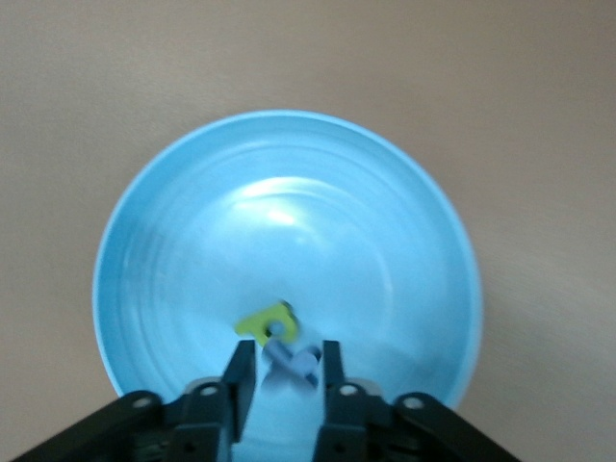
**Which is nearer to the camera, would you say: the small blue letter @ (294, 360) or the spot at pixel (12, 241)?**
the small blue letter @ (294, 360)

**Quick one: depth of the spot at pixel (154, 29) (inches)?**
8 inches

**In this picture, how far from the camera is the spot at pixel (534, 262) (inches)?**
8 inches

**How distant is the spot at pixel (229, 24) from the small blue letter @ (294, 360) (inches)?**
7 inches

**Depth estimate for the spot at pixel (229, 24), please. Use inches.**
8 inches

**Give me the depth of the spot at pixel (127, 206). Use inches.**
8 inches

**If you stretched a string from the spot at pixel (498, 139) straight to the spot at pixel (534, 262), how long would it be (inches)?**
3 inches

